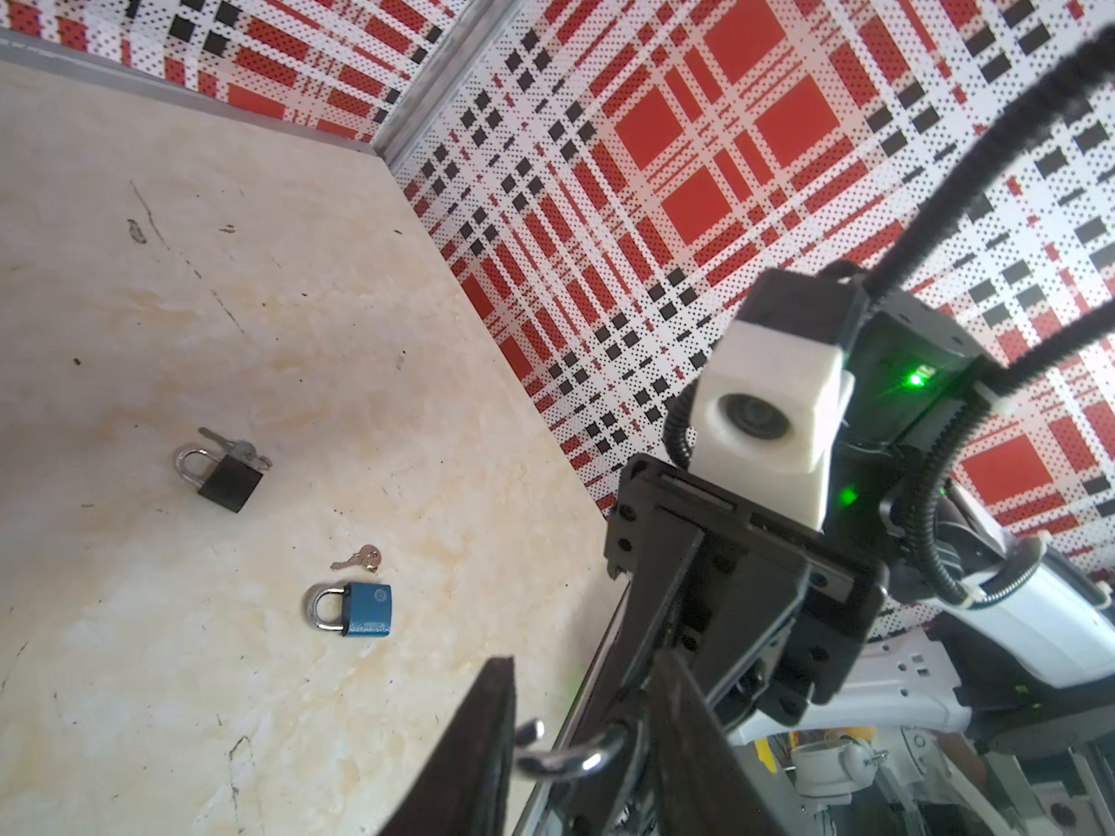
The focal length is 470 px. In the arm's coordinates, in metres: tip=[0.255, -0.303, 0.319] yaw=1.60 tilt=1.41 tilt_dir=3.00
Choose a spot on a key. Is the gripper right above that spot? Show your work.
Key: at (369, 555)
Going straight down, the gripper lands: below the picture
Gap right in the picture ≈ 0.056 m
Gap up in the picture ≈ 0.199 m
Picture right, in the arm's axes = (cos(yaw), sin(yaw)) = (cos(1.60), sin(1.60)) = (-0.029, 1.000)
Picture up, in the arm's axes = (-sin(yaw), cos(yaw)) = (-1.000, -0.029)
Move = gap right × picture right + gap up × picture up = 0.056 × (-0.029, 1.000) + 0.199 × (-1.000, -0.029) = (-0.201, 0.050) m
Target = tip + move = (0.255, -0.303) + (-0.201, 0.050) = (0.054, -0.253) m
Length of the move = √((-0.201)² + 0.050²) = 0.207 m
Lined up (within 0.02 m)? 0.207 ≥ 0.02, so no
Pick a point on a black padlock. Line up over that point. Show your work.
Black padlock: at (230, 483)
Going straight down, the gripper lands: below the picture
Gap right in the picture ≈ -0.062 m
Gap up in the picture ≈ 0.193 m
Picture right, in the arm's axes = (cos(yaw), sin(yaw)) = (cos(1.60), sin(1.60)) = (-0.029, 1.000)
Picture up, in the arm's axes = (-sin(yaw), cos(yaw)) = (-1.000, -0.029)
Move = gap right × picture right + gap up × picture up = -0.062 × (-0.029, 1.000) + 0.193 × (-1.000, -0.029) = (-0.191, -0.068) m
Target = tip + move = (0.255, -0.303) + (-0.191, -0.068) = (0.064, -0.371) m
Length of the move = √((-0.191)² + (-0.068)²) = 0.203 m
Already lined up (within 0.02 m)? 0.203 ≥ 0.02, so no
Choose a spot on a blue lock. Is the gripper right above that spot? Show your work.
Blue lock: at (364, 616)
Going straight down, the gripper lands: below the picture
Gap right in the picture ≈ 0.064 m
Gap up in the picture ≈ 0.147 m
Picture right, in the arm's axes = (cos(yaw), sin(yaw)) = (cos(1.60), sin(1.60)) = (-0.029, 1.000)
Picture up, in the arm's axes = (-sin(yaw), cos(yaw)) = (-1.000, -0.029)
Move = gap right × picture right + gap up × picture up = 0.064 × (-0.029, 1.000) + 0.147 × (-1.000, -0.029) = (-0.149, 0.060) m
Target = tip + move = (0.255, -0.303) + (-0.149, 0.060) = (0.106, -0.243) m
Length of the move = √((-0.149)² + 0.060²) = 0.161 m
Lined up (within 0.02 m)? 0.161 ≥ 0.02, so no
